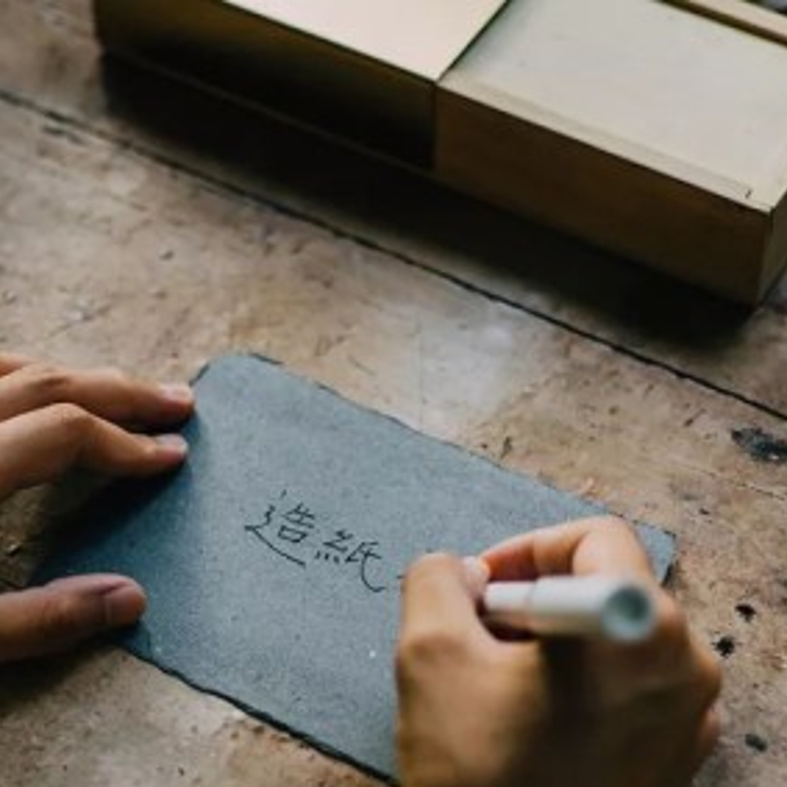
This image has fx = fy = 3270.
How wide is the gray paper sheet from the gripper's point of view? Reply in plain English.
Around 134 millimeters, I'd say.
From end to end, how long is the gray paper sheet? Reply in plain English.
Roughly 213 millimeters at its longest.
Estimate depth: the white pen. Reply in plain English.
The depth is 962 millimeters.
